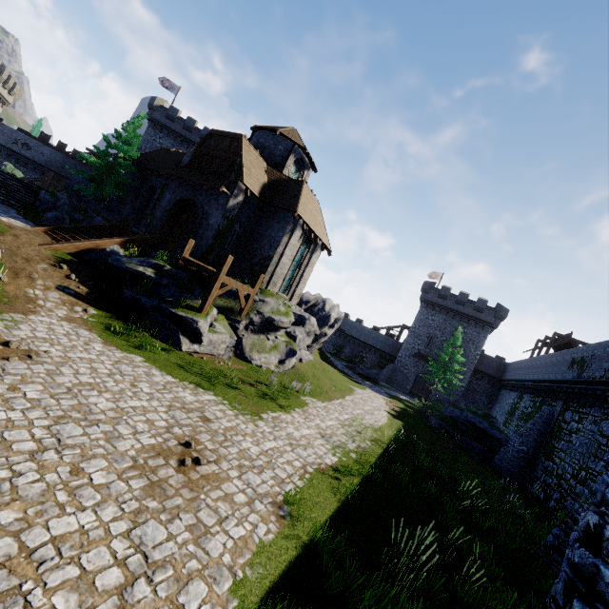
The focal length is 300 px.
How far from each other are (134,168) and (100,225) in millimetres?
12263

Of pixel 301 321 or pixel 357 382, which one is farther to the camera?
pixel 357 382

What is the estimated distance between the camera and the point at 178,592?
4059 millimetres

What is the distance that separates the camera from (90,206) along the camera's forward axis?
2598 cm

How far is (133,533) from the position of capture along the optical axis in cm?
454

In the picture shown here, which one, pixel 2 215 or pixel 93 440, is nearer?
pixel 93 440

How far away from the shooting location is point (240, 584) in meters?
4.59

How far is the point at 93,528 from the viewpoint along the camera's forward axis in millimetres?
4332

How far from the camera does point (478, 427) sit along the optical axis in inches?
997

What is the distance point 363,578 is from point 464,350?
43.9 metres

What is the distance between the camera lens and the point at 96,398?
7359 millimetres

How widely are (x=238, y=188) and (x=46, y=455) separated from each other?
17730 mm

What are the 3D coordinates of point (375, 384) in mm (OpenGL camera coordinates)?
(8308, -9424, -35688)

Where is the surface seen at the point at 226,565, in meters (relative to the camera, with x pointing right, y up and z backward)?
(-1.21, -4.07, -4.75)

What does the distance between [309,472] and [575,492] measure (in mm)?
14955

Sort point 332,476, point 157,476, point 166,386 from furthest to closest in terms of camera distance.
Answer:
point 166,386 > point 332,476 > point 157,476

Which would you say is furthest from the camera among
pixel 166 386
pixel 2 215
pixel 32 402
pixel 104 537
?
pixel 2 215

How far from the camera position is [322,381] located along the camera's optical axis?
21766 millimetres

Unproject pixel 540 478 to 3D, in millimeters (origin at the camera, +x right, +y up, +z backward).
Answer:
(14658, -10765, -18875)

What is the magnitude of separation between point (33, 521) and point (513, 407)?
3882 cm

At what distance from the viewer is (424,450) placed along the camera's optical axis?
17859mm

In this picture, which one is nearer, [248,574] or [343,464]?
[248,574]

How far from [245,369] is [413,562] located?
1021cm
